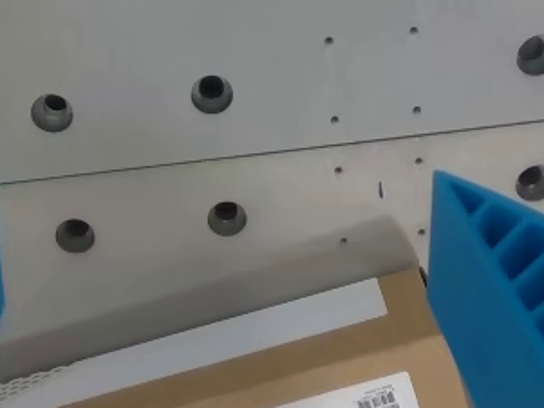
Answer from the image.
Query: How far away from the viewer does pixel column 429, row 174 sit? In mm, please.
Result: 499 mm
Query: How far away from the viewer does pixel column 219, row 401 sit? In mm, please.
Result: 470 mm
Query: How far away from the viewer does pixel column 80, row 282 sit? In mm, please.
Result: 511 mm
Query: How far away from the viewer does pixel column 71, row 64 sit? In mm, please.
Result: 465 mm
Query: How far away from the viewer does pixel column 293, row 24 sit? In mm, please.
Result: 464 mm
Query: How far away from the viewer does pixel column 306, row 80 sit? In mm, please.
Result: 475 mm
